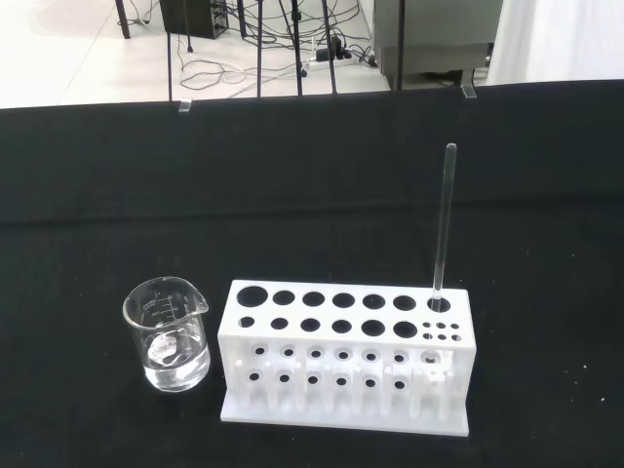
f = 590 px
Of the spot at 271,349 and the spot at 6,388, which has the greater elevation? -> spot at 271,349
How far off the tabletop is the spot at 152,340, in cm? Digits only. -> 7.5
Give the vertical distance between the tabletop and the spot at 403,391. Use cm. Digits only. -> 1.8
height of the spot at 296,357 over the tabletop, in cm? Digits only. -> 6.6
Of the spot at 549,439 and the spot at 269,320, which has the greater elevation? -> spot at 269,320
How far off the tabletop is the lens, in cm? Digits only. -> 50.4
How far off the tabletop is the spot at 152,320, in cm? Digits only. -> 6.2
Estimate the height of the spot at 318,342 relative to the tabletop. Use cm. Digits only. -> 8.6
